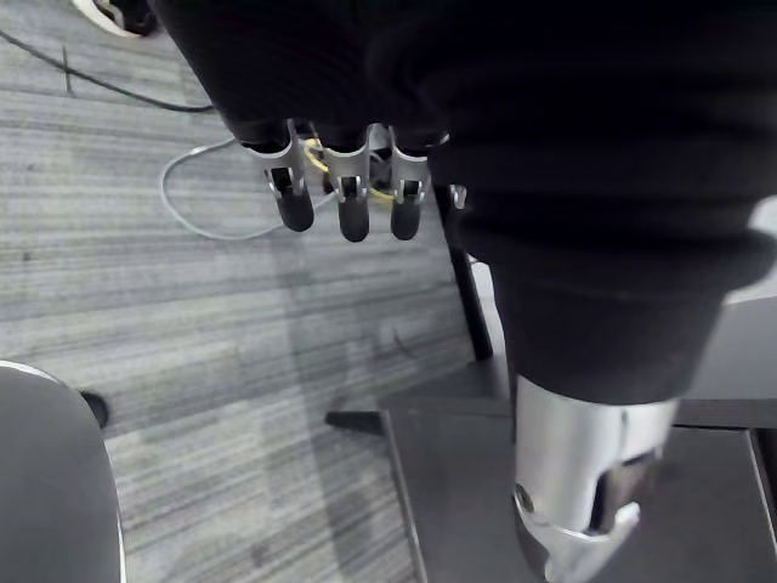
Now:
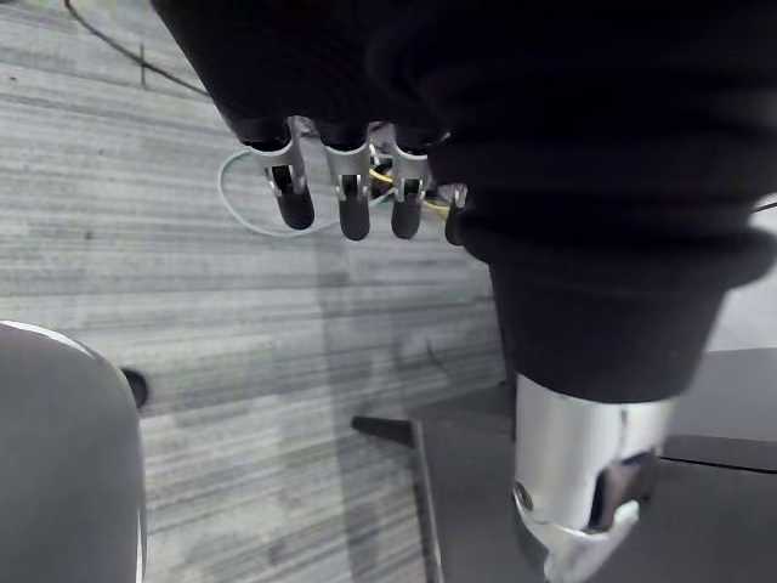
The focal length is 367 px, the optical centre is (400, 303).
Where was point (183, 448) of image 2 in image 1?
[153, 464]
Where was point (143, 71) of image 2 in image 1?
[69, 77]
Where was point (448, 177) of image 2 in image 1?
on the gripper
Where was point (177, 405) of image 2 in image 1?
[142, 421]
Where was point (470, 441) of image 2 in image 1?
[434, 425]
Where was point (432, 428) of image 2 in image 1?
[399, 416]
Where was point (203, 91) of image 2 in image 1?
[135, 94]
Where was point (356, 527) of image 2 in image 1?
[339, 519]
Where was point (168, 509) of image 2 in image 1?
[144, 527]
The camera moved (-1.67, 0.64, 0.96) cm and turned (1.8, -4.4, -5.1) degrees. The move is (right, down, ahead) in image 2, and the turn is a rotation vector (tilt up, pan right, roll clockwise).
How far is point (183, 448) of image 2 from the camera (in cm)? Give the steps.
Match in image 1: (153, 464)
Lens distortion: small
Without the rotation = (153, 464) rotated by (-1.8, 4.4, 5.1) degrees = (176, 449)
Disparity in x = 176 - 183 = -7 px, too small to triangulate
Depth ~ 53.0 cm
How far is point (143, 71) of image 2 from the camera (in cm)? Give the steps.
Match in image 1: (69, 77)
Lens distortion: small
Without the rotation = (69, 77) rotated by (-1.8, 4.4, 5.1) degrees = (141, 80)
Disparity in y = 80 - 71 = 9 px, too small to triangulate
Depth ~ 59.8 cm
